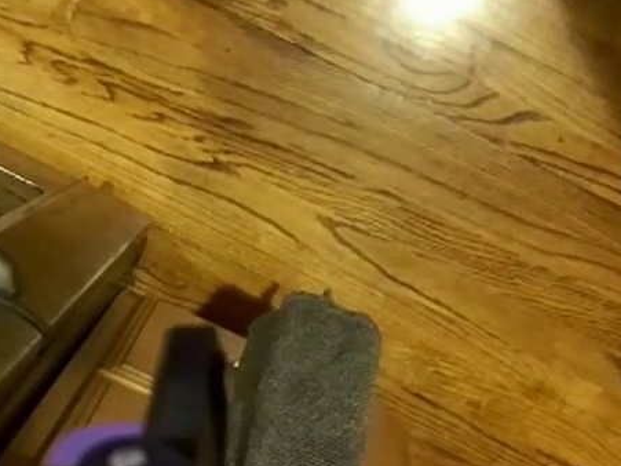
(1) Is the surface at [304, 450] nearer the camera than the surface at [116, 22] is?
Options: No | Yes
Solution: Yes
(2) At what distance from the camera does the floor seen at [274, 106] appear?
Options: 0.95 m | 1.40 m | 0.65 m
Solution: 1.40 m
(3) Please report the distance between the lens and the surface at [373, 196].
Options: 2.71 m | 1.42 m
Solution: 1.42 m
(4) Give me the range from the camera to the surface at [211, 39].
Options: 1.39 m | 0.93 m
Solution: 1.39 m
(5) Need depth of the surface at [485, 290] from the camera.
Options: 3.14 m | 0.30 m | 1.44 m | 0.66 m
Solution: 1.44 m
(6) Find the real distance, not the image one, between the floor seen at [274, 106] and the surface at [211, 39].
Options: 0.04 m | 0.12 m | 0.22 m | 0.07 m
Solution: 0.12 m
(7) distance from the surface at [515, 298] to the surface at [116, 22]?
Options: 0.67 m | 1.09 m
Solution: 0.67 m
